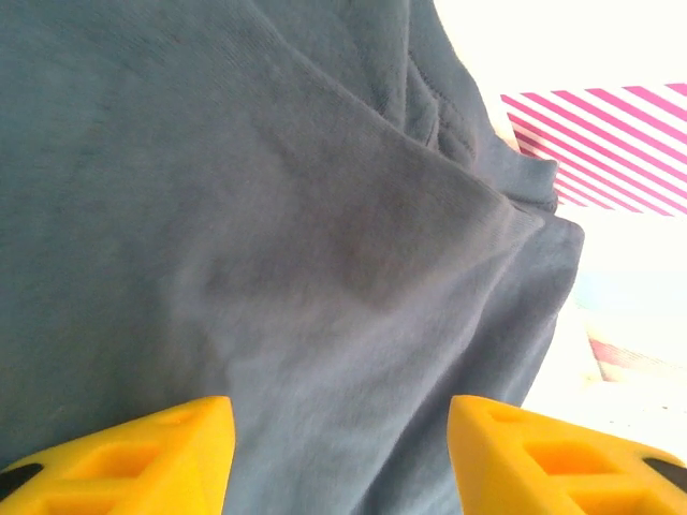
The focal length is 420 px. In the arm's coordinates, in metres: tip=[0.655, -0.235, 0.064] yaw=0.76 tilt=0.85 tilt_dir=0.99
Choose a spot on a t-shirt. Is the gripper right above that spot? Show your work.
T-shirt: pixel (267, 215)
Going straight down, the gripper lands at: (280, 384)
Gap right in the picture ≈ 0.000 m
Gap up in the picture ≈ 0.042 m
Picture right, in the arm's axes = (cos(yaw), sin(yaw)) = (cos(0.76), sin(0.76)) = (0.725, 0.689)
Picture up, in the arm's axes = (-sin(yaw), cos(yaw)) = (-0.689, 0.725)
Move = gap right × picture right + gap up × picture up = 0.000 × (0.725, 0.689) + 0.042 × (-0.689, 0.725) = (-0.029, 0.030) m
Goal = tip + move = (0.655, -0.235) + (-0.029, 0.030) = (0.626, -0.205) m
Length of the move = √((-0.029)² + 0.030²) = 0.042 m
Lined up (within 0.02 m)? 0.042 ≥ 0.02, so no
